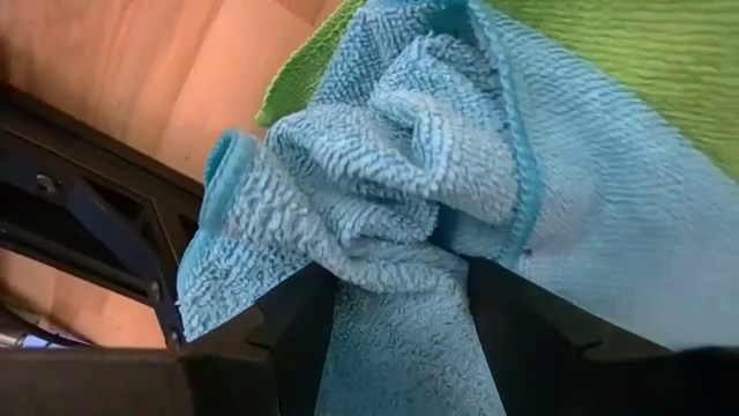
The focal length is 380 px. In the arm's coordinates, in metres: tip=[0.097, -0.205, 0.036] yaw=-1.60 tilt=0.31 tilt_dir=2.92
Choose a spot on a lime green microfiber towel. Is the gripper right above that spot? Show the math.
Lime green microfiber towel: at (661, 42)
Spot straight below the gripper: (406, 276)
Gap right in the picture ~ 0.059 m
Gap up in the picture ~ 0.059 m
Picture right, in the arm's axes = (cos(yaw), sin(yaw)) = (cos(-1.60), sin(-1.60)) = (-0.029, -1.000)
Picture up, in the arm's axes = (-sin(yaw), cos(yaw)) = (1.000, -0.029)
Move = gap right * picture right + gap up * picture up = 0.059 * (-0.029, -1.000) + 0.059 * (1.000, -0.029) = (0.057, -0.061) m
Target = tip + move = (0.097, -0.205) + (0.057, -0.061) = (0.154, -0.266) m
Distance to move = sqrt(0.057**2 + (-0.061)**2) = 0.083 m
Lined up (within 0.02 m)? 0.083 >= 0.02, so no
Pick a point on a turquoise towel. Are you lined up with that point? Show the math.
Turquoise towel: at (468, 148)
Spot straight below the gripper: (406, 276)
Gap right in the picture ~ 0.013 m
Gap up in the picture ~ 0.038 m
Picture right, in the arm's axes = (cos(yaw), sin(yaw)) = (cos(-1.60), sin(-1.60)) = (-0.029, -1.000)
Picture up, in the arm's axes = (-sin(yaw), cos(yaw)) = (1.000, -0.029)
Move = gap right * picture right + gap up * picture up = 0.013 * (-0.029, -1.000) + 0.038 * (1.000, -0.029) = (0.038, -0.014) m
Target = tip + move = (0.097, -0.205) + (0.038, -0.014) = (0.135, -0.219) m
Distance to move = sqrt(0.038**2 + (-0.014)**2) = 0.040 m
Lined up (within 0.02 m)? 0.040 >= 0.02, so no
